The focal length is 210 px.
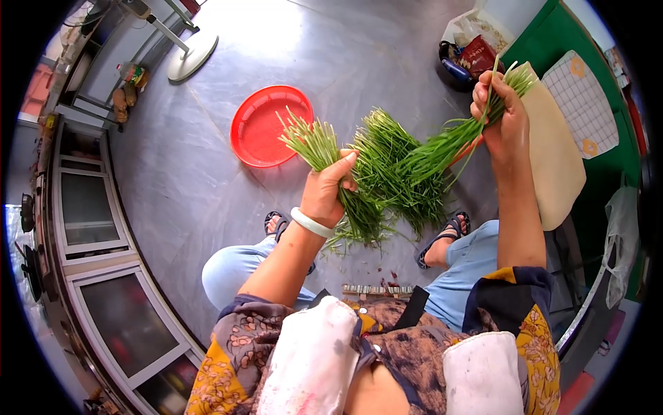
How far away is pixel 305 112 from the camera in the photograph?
29.81 inches

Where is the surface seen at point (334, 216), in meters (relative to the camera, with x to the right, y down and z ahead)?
(0.007, 0.022, 0.329)

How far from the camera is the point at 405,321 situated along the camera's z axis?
26.8 cm

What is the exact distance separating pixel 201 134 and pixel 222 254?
0.80 meters

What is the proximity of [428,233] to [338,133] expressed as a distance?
0.50m

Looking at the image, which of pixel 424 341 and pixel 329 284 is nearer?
pixel 424 341

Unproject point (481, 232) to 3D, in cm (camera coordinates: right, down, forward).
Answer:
(30.7, 6.0, 34.5)

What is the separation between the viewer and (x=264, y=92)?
0.78 metres

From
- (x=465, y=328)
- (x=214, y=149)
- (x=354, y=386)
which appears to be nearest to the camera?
(x=354, y=386)

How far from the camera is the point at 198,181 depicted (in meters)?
0.85

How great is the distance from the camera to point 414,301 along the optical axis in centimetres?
30.0

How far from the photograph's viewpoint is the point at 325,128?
1.075 ft

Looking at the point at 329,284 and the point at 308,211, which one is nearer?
the point at 308,211

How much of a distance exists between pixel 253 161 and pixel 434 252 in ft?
2.41

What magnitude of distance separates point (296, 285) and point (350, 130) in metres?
0.61

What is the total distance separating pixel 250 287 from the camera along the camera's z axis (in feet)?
0.95

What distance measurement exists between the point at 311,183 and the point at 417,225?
53.4 centimetres

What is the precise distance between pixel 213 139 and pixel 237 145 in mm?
180

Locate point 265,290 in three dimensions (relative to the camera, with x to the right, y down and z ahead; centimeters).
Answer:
(-9.5, 12.9, 28.3)

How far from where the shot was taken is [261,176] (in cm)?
79.4

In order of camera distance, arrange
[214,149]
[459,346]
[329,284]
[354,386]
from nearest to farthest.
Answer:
[459,346] → [354,386] → [329,284] → [214,149]

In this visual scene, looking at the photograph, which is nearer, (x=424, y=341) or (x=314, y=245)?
(x=424, y=341)

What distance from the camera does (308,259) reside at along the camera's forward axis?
31.8 centimetres
